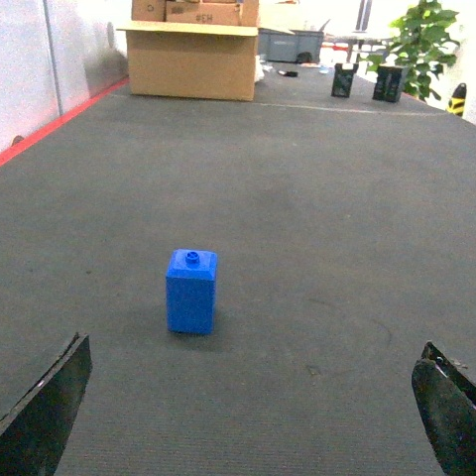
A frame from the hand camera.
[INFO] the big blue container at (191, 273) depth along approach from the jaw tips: 22.7 cm.
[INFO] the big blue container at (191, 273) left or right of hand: Left.
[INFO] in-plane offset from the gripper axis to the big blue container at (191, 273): Left: 3.5 cm; down: 13.6 cm.
